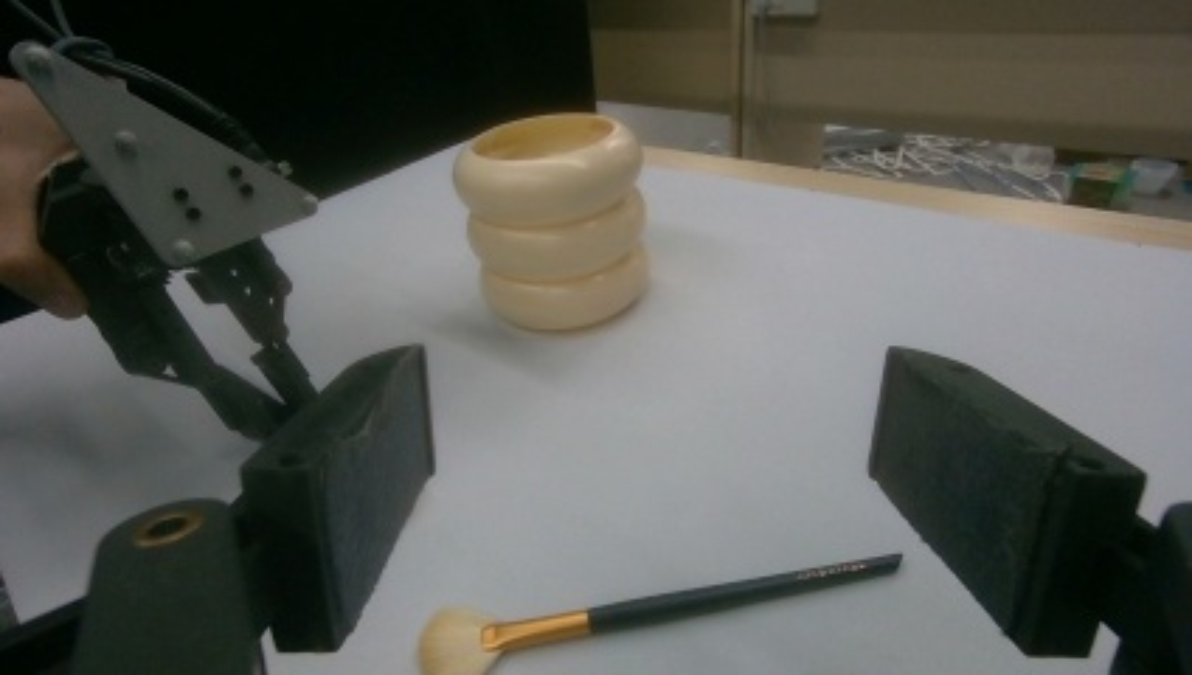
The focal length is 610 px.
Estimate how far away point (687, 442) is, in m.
0.27
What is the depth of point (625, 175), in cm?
31.0
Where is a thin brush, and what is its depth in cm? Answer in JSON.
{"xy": [465, 639], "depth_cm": 19.7}
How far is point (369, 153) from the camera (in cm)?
83.1
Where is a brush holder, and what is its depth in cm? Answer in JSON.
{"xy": [549, 170], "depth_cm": 29.4}
